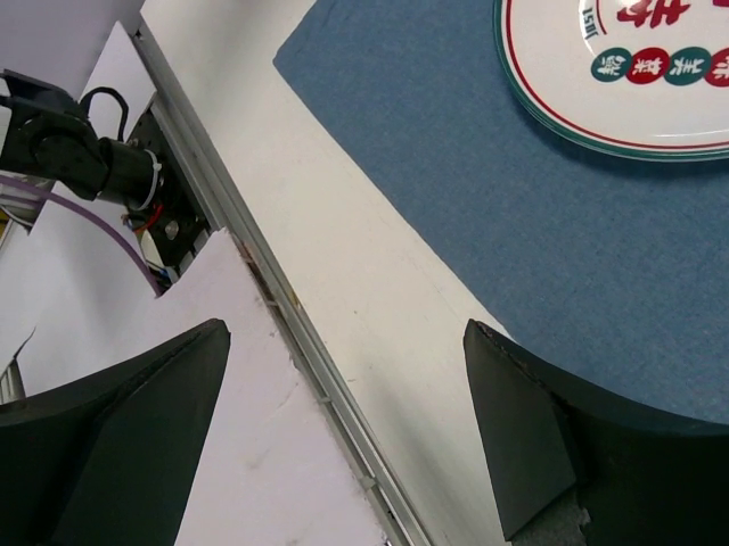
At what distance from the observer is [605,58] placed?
0.229 m

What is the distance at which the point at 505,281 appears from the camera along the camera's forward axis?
24.9 centimetres

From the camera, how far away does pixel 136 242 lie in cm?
50.6

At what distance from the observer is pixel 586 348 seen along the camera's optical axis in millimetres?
220

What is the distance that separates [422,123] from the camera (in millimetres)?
296

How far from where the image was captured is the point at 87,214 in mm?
589

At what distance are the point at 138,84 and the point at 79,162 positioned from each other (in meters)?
0.215

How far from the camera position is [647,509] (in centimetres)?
5.8

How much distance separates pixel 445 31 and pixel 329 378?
249 mm

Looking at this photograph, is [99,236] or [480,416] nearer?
[480,416]

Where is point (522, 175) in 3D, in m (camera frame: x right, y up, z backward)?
(0.089, 0.059, -0.251)

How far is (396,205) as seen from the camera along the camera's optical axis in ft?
0.982

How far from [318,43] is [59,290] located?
0.521m

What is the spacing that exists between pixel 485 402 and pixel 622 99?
0.602 ft

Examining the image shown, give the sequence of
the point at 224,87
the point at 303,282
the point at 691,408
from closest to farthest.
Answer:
the point at 691,408 < the point at 303,282 < the point at 224,87

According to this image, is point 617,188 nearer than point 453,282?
Yes

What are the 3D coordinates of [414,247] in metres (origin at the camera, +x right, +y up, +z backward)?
(0.032, 0.021, -0.289)

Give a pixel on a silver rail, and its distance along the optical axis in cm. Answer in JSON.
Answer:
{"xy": [285, 296], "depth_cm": 35.5}
